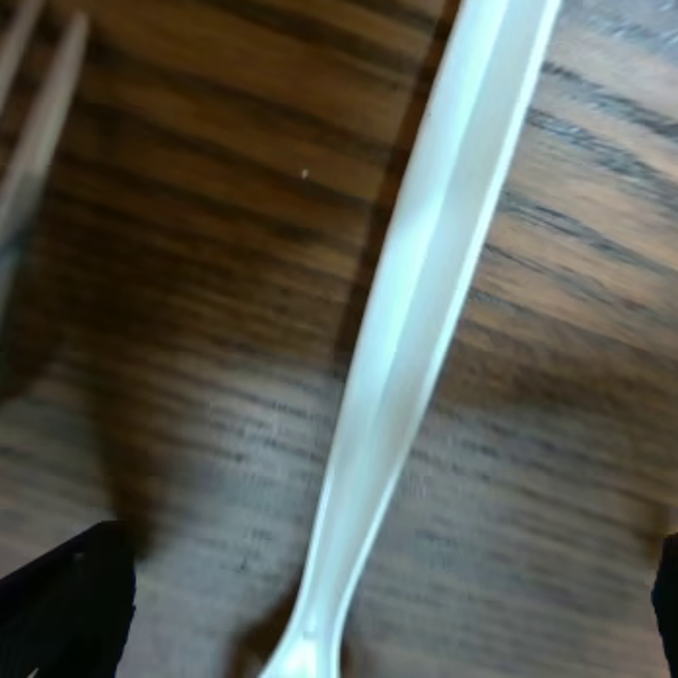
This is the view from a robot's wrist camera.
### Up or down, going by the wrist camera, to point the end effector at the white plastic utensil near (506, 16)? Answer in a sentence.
Head up to aim at the white plastic utensil near (506, 16).

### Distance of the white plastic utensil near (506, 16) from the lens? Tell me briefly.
About 6.7 cm from the camera.

